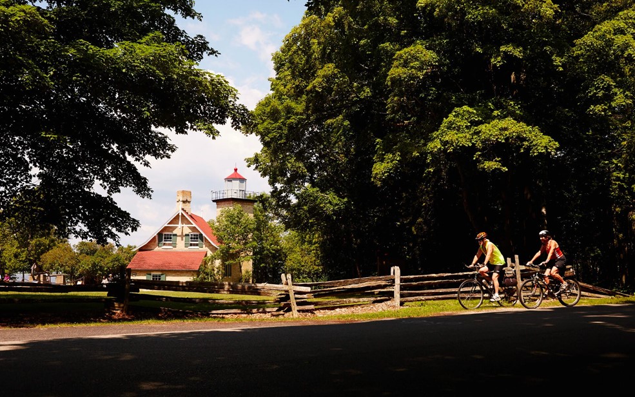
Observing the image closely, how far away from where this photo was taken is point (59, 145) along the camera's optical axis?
60.1ft

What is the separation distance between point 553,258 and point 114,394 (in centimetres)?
1320

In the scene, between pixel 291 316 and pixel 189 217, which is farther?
pixel 189 217

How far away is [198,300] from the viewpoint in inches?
742

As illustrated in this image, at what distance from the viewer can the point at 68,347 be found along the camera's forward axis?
297 inches

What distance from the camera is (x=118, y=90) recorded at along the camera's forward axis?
17.3 meters

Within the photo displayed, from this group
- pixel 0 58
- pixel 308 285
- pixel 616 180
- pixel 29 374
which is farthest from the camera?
pixel 616 180

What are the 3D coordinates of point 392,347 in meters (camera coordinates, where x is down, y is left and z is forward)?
(2.01, -1.01, 7.11)

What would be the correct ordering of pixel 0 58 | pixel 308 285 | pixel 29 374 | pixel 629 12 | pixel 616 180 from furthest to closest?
pixel 616 180 → pixel 629 12 → pixel 308 285 → pixel 0 58 → pixel 29 374

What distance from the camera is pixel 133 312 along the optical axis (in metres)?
16.9

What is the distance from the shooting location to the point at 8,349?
7312mm

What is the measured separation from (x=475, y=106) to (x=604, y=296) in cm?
921

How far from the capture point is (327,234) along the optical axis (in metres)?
36.2

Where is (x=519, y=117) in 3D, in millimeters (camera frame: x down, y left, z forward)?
(-3290, -8206, 21359)

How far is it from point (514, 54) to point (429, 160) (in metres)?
5.66

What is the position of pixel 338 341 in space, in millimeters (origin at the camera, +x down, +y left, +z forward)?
(2146, -318, 7859)

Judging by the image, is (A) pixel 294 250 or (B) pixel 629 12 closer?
(B) pixel 629 12

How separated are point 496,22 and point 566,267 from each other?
11.4 m

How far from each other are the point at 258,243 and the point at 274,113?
32.0 m

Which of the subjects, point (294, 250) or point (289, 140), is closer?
point (289, 140)

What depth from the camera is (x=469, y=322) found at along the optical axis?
10578 mm

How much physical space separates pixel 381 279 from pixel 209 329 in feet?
25.6

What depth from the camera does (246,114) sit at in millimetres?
19812
